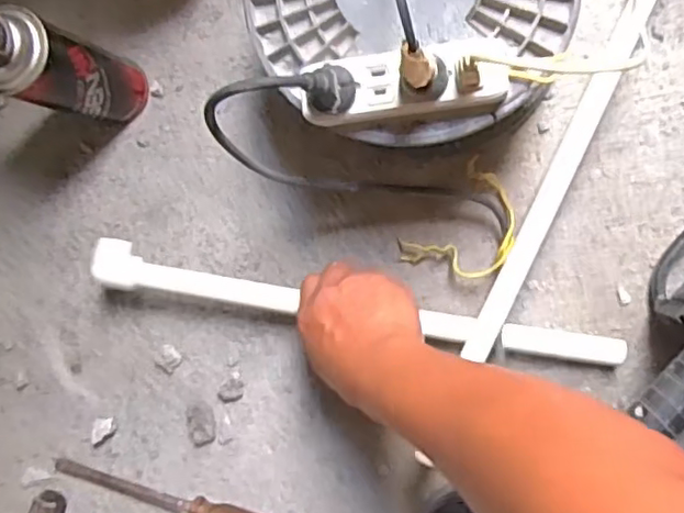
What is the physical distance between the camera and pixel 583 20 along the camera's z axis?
56.9 cm

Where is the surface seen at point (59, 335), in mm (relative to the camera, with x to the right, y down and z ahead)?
(-268, 69, 683)

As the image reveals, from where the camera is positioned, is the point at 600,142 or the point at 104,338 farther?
the point at 104,338

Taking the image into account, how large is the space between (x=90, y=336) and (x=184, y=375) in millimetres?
104

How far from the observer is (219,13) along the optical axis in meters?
0.64

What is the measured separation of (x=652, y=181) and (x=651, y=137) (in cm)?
3.9

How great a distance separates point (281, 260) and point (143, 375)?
0.17 meters

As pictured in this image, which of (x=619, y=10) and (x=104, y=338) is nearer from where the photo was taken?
(x=619, y=10)

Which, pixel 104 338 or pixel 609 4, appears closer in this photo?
pixel 609 4

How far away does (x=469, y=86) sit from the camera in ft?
1.37

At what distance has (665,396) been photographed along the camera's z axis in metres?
0.46

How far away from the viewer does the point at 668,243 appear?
0.56m

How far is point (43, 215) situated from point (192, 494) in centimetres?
30.3

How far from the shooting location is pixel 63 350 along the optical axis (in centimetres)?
68.5

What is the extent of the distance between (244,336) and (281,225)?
0.11 metres

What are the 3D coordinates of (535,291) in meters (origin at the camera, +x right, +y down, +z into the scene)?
(0.174, 0.028, 0.593)

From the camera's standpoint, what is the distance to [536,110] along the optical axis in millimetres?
581

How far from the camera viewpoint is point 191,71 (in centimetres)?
64.3

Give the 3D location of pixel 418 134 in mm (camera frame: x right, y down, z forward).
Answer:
(55, -88, 459)

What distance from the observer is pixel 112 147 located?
66.6 centimetres

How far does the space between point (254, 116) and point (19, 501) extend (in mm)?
433
